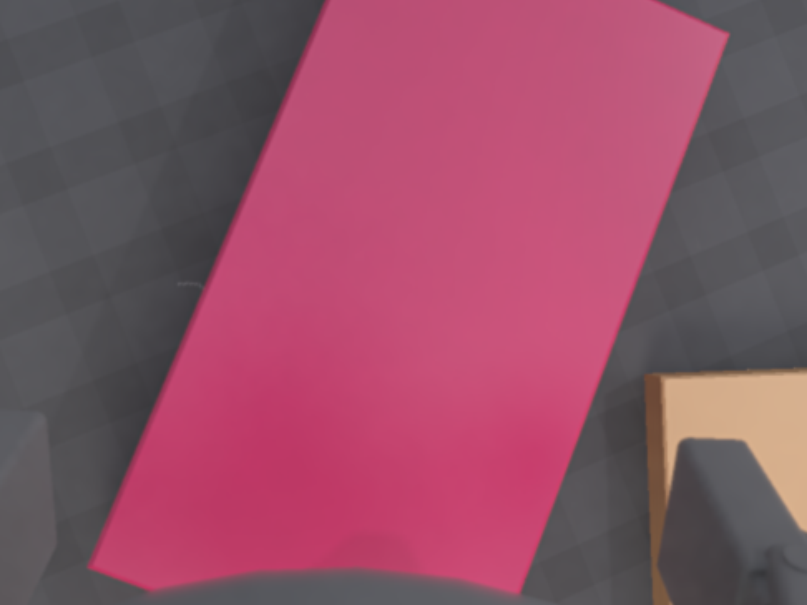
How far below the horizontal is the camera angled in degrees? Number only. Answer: 82
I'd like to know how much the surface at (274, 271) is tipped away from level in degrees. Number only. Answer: 0
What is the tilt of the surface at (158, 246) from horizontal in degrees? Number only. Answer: 0
